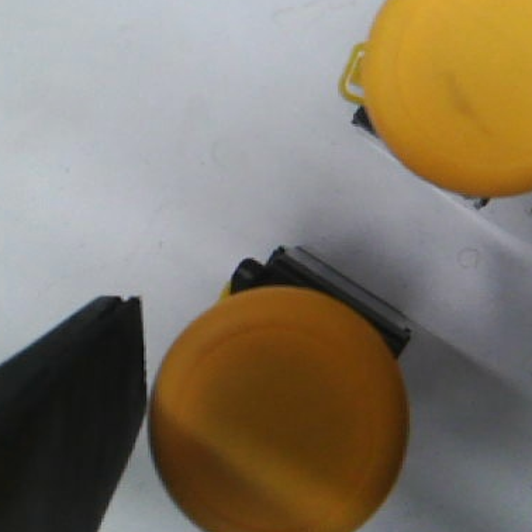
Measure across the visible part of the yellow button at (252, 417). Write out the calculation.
Real size ≈ 3.8 cm
Endpoints: (151, 417), (407, 417)
Apparent size = 407 − 151 = 256 px
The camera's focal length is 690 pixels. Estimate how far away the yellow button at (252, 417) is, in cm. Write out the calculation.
Distance from the camera = focal length × real size ÷ apparent size = 690 × 3.8 ÷ 256 = 10.2 cm
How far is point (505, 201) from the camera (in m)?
0.177
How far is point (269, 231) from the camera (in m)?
0.179
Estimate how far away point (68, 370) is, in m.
0.088
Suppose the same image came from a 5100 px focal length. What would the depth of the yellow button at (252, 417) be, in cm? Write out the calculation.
Distance from the camera = focal length × real size ÷ apparent size = 5100 × 3.8 ÷ 256 = 75.7 cm
